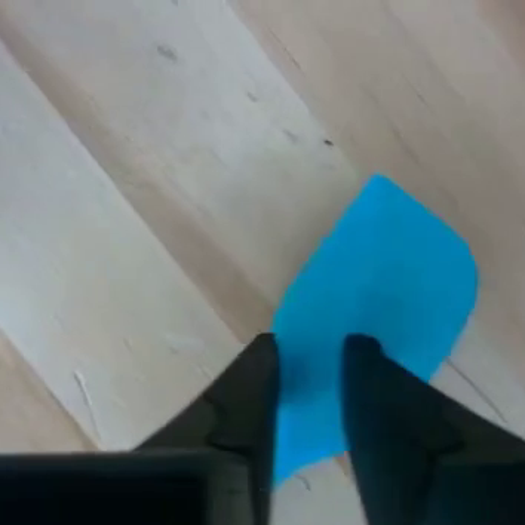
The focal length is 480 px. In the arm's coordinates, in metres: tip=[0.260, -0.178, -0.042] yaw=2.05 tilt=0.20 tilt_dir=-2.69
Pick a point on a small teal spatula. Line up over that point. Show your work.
Small teal spatula: pixel (380, 282)
Going straight down, the gripper lands at: (309, 354)
Gap right in the image ≈ 0.015 m
Gap up in the image ≈ 0.017 m
Image right, in the arm's axes = (cos(yaw), sin(yaw)) = (cos(2.05), sin(2.05)) = (-0.461, 0.887)
Image up, in the arm's axes = (-sin(yaw), cos(yaw)) = (-0.887, -0.461)
Move = gap right * image right + gap up * image up = 0.015 * (-0.461, 0.887) + 0.017 * (-0.887, -0.461) = (-0.022, 0.005) m
Goal = tip + move = (0.260, -0.178) + (-0.022, 0.005) = (0.238, -0.173) m
Length of the move = sqrt((-0.022)^2 + 0.005^2) = 0.023 m
Lined up before the move (within 0.02 m)? 0.023 >= 0.02, so no
